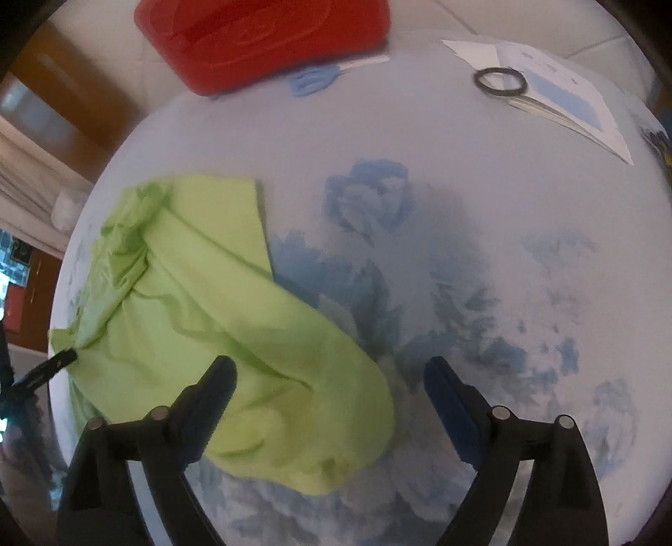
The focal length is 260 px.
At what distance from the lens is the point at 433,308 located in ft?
0.428

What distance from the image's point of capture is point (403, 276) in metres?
0.140

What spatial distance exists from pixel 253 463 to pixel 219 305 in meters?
0.104

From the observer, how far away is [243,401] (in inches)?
5.40

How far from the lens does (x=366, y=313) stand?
14.0cm

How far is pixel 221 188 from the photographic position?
20.4 centimetres

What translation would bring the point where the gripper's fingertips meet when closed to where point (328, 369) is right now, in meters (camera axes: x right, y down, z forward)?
(-0.003, 0.007, 0.002)

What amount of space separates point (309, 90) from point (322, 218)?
177 mm

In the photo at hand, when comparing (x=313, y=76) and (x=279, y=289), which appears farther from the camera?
(x=313, y=76)

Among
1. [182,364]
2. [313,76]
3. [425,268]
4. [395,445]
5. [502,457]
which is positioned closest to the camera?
[502,457]

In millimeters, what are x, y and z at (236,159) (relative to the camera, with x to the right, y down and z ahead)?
(-91, -121, 215)

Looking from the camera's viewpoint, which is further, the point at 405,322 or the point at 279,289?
the point at 279,289

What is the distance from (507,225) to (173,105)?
1.988ft

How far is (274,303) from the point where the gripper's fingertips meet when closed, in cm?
4.9

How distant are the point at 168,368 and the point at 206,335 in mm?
50

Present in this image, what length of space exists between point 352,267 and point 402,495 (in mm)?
137

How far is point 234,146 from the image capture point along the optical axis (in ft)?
0.733

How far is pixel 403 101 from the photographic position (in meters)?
0.180

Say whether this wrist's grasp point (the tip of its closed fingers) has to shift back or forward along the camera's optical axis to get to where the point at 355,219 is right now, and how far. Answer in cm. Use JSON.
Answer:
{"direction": "forward", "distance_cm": 2.9}

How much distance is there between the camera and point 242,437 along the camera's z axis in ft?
0.430

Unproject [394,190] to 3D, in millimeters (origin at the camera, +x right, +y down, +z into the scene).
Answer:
(40, -62, 157)

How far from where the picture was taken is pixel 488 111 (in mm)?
154

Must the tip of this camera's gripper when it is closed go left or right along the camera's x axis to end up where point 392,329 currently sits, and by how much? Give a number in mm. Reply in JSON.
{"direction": "right", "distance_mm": 31}

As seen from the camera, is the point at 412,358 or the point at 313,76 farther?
the point at 313,76

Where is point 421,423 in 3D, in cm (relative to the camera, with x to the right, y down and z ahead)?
(4.6, 7.0, 11.5)

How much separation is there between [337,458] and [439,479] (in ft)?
0.189

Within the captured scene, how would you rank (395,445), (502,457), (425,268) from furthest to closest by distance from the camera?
(425,268) > (395,445) > (502,457)
